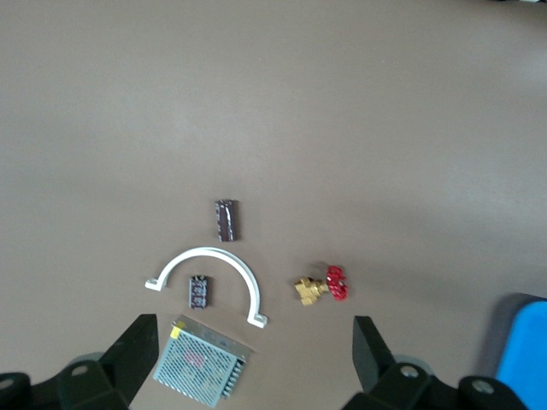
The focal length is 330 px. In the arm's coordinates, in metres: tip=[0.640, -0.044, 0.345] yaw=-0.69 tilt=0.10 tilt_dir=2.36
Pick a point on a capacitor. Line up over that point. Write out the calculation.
Capacitor: pixel (226, 219)
Spot straight below the gripper: (292, 230)
Gap right in the picture ≈ -0.096 m
Gap up in the picture ≈ 0.022 m
Picture right, in the arm's axes = (cos(yaw), sin(yaw)) = (cos(-0.69), sin(-0.69)) = (0.771, -0.637)
Picture up, in the arm's axes = (-sin(yaw), cos(yaw)) = (0.637, 0.771)
Move = gap right · picture right + gap up · picture up = -0.096 · (0.771, -0.637) + 0.022 · (0.637, 0.771) = (-0.060, 0.078) m
New position = tip + move = (0.640, -0.044) + (-0.060, 0.078) = (0.580, 0.034) m
Distance to move = √((-0.060)² + 0.078²) = 0.098 m
Already lined up (within 0.02 m)? 0.098 ≥ 0.02, so no
